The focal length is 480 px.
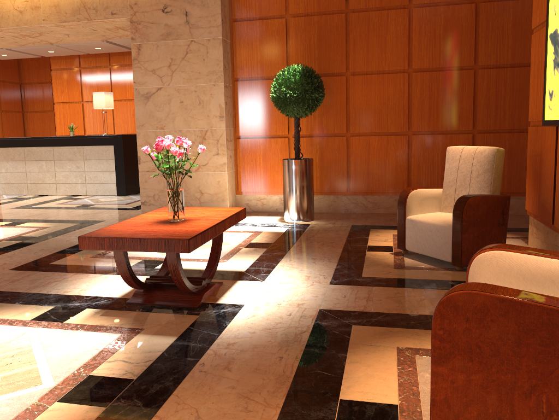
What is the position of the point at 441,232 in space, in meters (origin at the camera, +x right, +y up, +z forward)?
(1.32, -0.34, 3.95)

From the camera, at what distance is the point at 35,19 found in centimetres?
697

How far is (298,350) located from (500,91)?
4.87 metres

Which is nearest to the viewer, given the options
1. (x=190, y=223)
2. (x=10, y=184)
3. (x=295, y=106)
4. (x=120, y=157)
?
(x=190, y=223)

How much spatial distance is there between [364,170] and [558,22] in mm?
3347

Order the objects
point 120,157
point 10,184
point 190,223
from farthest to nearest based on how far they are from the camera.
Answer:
point 10,184
point 120,157
point 190,223

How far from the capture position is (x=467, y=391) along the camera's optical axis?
1660mm

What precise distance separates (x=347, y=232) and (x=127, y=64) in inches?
315

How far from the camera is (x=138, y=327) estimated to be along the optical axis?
2.89 metres

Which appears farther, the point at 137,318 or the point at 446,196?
the point at 446,196

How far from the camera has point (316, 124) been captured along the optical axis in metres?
6.59

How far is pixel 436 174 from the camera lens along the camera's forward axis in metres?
6.33

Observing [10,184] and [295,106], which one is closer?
[295,106]

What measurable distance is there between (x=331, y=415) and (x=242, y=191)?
16.8ft

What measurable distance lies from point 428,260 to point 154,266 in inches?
93.7

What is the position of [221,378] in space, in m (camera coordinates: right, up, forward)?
(-0.27, -0.88, 2.26)

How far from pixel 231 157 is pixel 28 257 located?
299 cm

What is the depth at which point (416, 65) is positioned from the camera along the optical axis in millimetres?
6218

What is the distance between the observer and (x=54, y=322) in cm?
300

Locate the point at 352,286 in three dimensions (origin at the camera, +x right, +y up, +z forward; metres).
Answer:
(0.54, -0.70, 3.53)

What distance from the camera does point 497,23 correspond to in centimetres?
596

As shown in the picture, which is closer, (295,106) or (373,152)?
(295,106)

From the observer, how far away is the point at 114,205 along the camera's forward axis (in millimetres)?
7962
